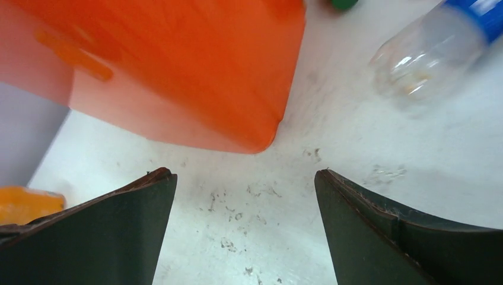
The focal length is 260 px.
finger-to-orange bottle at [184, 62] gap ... 7.7 centimeters
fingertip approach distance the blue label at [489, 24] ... 11.1 centimeters
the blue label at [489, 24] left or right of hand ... right
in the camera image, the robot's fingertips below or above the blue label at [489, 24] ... below
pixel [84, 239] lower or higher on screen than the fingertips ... lower
